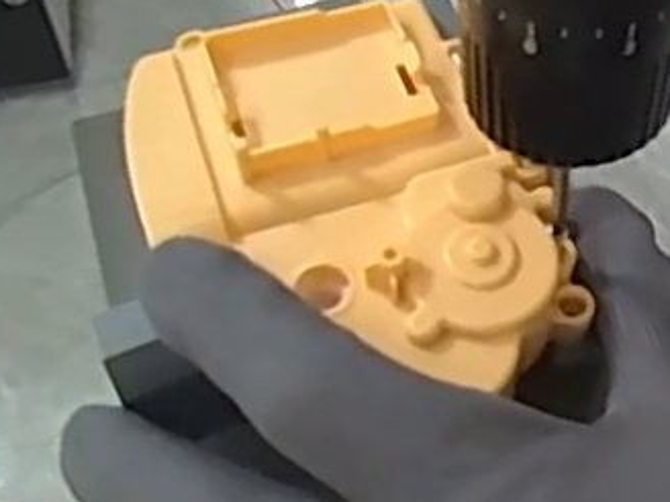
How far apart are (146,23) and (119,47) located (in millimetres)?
11

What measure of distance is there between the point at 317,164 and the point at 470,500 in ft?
0.251

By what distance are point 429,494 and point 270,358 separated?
0.106ft

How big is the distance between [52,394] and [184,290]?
83 mm

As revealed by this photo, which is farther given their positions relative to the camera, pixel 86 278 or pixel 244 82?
pixel 86 278

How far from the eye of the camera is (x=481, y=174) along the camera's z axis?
0.695 feet

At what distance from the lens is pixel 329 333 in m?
0.191

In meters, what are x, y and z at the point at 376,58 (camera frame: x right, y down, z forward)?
(0.009, -0.040, 0.244)

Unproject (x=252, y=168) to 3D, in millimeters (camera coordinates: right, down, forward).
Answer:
(-15, -16, 226)

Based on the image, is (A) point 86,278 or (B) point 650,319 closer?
(B) point 650,319

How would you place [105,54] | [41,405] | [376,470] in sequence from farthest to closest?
1. [105,54]
2. [41,405]
3. [376,470]

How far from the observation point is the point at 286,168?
0.227 m

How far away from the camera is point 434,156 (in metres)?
0.229

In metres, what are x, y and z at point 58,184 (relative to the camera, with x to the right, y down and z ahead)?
(-0.068, -0.017, 0.304)

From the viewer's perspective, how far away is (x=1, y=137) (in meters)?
0.315

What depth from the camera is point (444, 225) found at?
21.0 cm

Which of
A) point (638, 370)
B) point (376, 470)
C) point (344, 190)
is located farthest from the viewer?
point (344, 190)

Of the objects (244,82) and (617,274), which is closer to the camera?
(617,274)

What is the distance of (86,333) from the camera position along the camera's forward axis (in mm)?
279

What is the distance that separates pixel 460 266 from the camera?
20.4 cm

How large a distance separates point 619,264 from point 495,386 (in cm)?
3.8

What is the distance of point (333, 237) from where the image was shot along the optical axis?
0.736 ft

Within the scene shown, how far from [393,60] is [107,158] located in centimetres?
8.7
